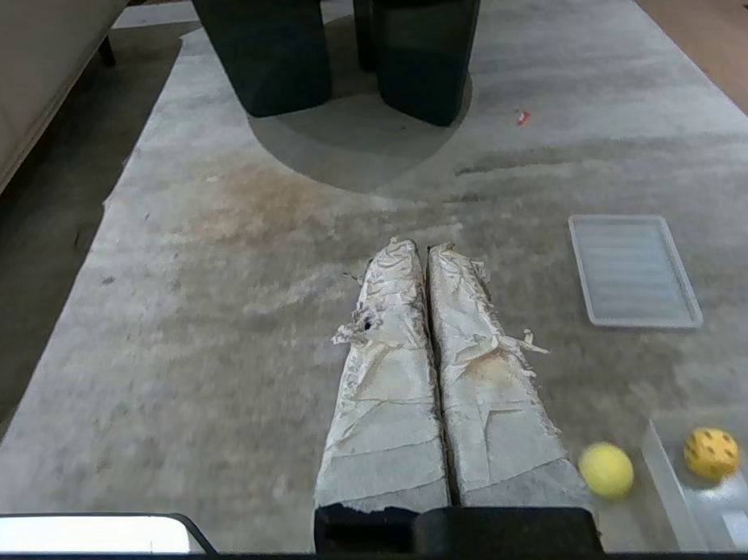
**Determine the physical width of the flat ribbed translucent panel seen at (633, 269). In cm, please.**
18.7 cm

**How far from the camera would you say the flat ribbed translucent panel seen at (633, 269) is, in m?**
0.943 m

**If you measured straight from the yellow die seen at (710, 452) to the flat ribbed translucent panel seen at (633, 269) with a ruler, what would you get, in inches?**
14.8 in

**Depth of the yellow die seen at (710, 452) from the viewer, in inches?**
26.2 in

